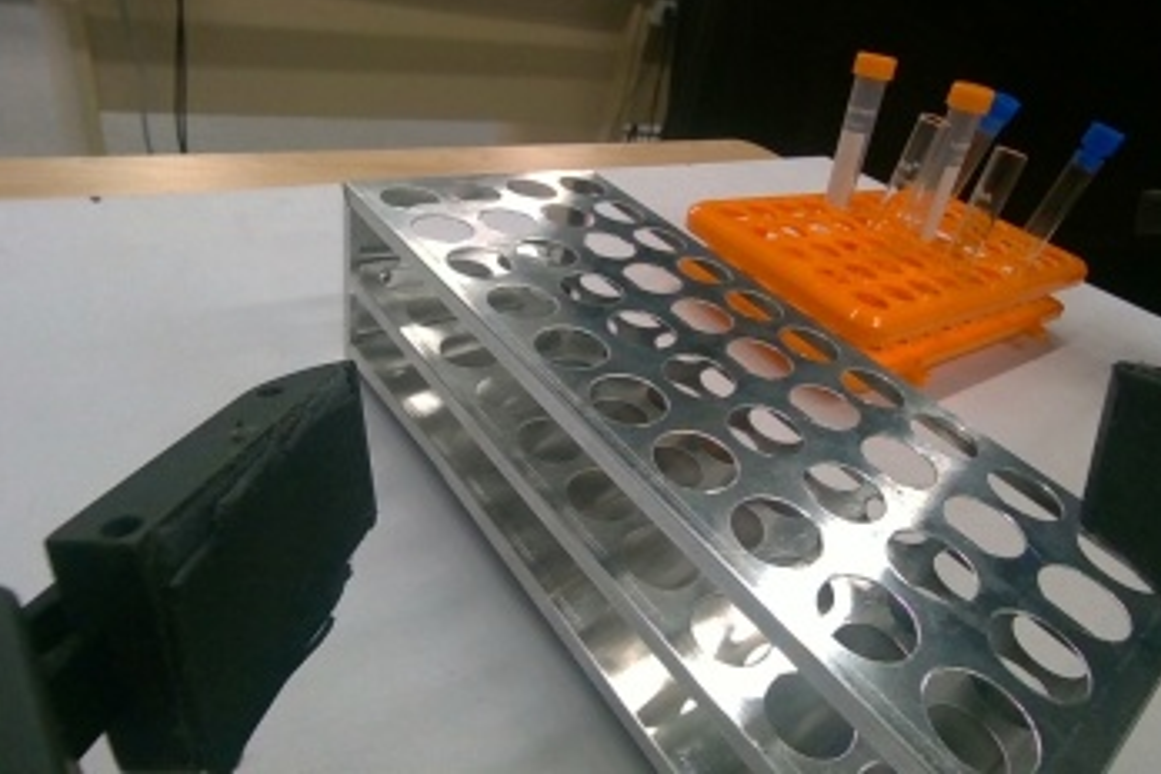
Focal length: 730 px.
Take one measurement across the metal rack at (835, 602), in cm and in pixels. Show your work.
Physical size: about 11.8 cm
Opposite edges: (591, 676), (823, 334)
Size in pixels = sqrt((823 - 591)^2 + (676 - 334)^2) = 413 px
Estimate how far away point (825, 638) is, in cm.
12.3
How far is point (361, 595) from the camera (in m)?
0.19
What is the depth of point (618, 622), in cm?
18.5
